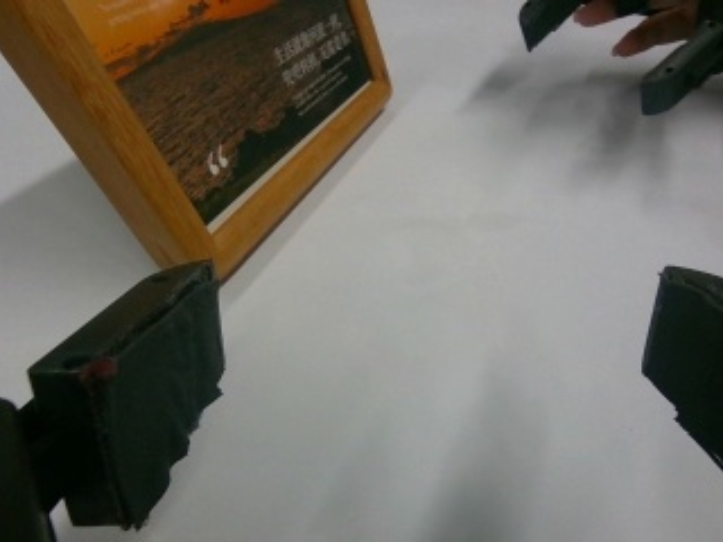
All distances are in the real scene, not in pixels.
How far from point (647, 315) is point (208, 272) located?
0.163 metres

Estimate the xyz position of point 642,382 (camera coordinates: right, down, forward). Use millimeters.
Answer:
(95, 38, 159)

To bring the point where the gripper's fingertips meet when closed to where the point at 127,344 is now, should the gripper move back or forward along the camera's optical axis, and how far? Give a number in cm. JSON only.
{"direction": "back", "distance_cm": 4.3}

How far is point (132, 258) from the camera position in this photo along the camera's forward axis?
0.640ft

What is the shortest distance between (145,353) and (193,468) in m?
0.080

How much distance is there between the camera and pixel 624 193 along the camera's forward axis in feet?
0.771

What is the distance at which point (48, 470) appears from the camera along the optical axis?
0.210 ft

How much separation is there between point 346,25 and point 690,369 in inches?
8.88

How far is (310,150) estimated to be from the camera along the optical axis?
0.716ft

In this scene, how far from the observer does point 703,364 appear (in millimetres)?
75

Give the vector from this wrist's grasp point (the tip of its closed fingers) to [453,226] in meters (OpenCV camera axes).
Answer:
(0.024, -0.027, 0.101)

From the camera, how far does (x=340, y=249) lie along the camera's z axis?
0.202m

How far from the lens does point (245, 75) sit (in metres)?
0.190

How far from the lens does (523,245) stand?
20.7 centimetres

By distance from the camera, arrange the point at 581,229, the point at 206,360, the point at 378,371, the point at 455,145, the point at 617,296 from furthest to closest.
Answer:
1. the point at 455,145
2. the point at 581,229
3. the point at 617,296
4. the point at 378,371
5. the point at 206,360

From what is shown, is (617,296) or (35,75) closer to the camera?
(35,75)

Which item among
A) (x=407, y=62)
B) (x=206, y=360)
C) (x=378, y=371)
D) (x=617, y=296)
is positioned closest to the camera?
(x=206, y=360)

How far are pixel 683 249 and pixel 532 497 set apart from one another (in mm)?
140

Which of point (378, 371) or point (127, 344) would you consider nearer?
point (127, 344)

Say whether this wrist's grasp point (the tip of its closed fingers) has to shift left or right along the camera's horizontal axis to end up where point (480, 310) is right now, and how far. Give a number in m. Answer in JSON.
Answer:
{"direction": "right", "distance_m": 0.028}

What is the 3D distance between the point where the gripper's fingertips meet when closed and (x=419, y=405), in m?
0.053

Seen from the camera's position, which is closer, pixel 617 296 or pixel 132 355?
pixel 132 355

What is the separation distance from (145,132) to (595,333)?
16.6 centimetres

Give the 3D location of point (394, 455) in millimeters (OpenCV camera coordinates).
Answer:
(10, 53, 141)

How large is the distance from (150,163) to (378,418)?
0.106 metres

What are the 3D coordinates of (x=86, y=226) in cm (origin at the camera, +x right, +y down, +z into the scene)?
(-11.3, -1.8, 20.8)

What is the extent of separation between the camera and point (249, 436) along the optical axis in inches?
5.70
